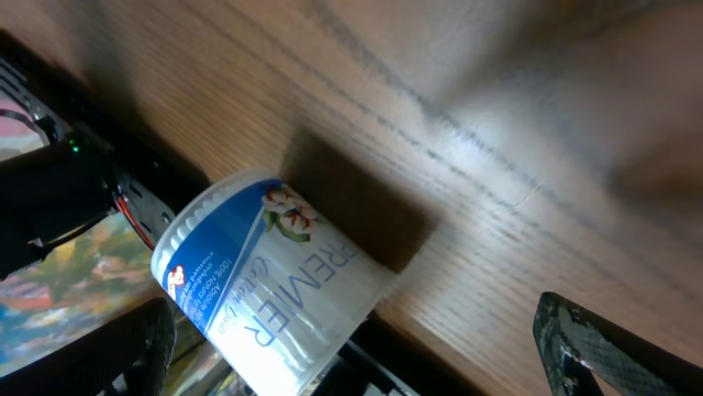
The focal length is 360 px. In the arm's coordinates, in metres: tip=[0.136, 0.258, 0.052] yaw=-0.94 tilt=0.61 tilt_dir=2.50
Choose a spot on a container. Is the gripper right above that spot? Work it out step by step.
Container: at (277, 286)
Spot straight below the gripper: (443, 204)
Gap right in the image ≈ -0.040 m
Gap up in the image ≈ -0.021 m
Image right, in the arm's axes = (cos(yaw), sin(yaw)) = (cos(-0.94), sin(-0.94)) = (0.590, -0.808)
Image up, in the arm's axes = (-sin(yaw), cos(yaw)) = (0.808, 0.590)
Move = gap right × image right + gap up × image up = -0.040 × (0.590, -0.808) + (-0.021) × (0.808, 0.590) = (-0.041, 0.020) m
New position = tip + move = (0.136, 0.258) + (-0.041, 0.020) = (0.095, 0.278) m
Distance to move = √((-0.041)² + 0.020²) = 0.046 m
Lined up (within 0.02 m)? 0.046 ≥ 0.02, so no
